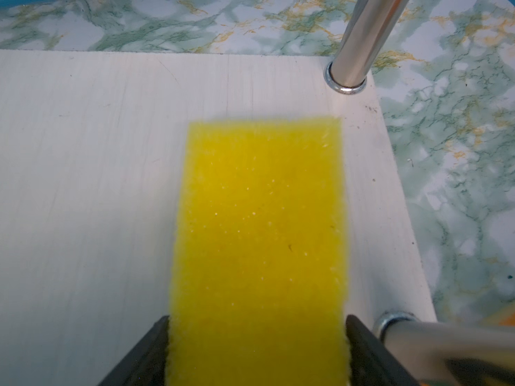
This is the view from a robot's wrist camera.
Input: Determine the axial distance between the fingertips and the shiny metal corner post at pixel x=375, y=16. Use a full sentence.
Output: The approach depth from the fingertips to the shiny metal corner post at pixel x=375, y=16 is about 8.8 centimetres.
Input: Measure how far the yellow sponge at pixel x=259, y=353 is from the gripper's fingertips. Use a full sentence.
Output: The straight-line distance between the gripper tips and the yellow sponge at pixel x=259, y=353 is 0.8 centimetres.
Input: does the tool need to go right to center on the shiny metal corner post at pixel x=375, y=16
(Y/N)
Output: Y
